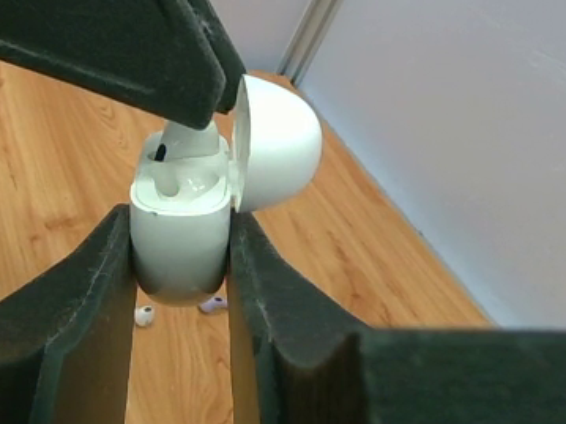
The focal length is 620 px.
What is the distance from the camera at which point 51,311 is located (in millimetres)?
83

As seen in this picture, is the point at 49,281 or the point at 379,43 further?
the point at 379,43

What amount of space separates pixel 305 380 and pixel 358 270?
607 mm

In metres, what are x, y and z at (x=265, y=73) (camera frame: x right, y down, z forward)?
(-0.027, -0.214, 0.936)

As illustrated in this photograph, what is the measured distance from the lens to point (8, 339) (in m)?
0.071

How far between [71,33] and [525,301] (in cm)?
65.4

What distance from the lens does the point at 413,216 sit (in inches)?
31.38

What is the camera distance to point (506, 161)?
2.288 feet

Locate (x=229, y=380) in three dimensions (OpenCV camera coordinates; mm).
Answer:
(-41, 124, 469)

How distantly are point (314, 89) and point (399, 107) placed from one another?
0.578 ft

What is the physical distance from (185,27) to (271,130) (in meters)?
0.026

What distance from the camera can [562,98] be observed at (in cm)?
64.7

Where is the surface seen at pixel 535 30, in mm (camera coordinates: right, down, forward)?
(267, -194, 666)

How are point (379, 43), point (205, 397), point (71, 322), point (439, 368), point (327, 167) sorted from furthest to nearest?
1. point (379, 43)
2. point (327, 167)
3. point (205, 397)
4. point (71, 322)
5. point (439, 368)

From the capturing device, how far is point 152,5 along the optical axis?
4.46 inches

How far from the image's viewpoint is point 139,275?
125 millimetres

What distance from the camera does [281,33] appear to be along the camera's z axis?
925 mm

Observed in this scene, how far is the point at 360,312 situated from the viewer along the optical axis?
598 mm

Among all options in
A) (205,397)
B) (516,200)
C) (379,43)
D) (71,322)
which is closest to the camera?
(71,322)

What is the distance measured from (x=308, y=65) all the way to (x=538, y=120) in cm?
38.9

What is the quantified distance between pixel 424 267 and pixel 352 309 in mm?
151

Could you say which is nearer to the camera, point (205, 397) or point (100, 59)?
point (100, 59)

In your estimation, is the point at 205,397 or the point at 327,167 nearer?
the point at 205,397
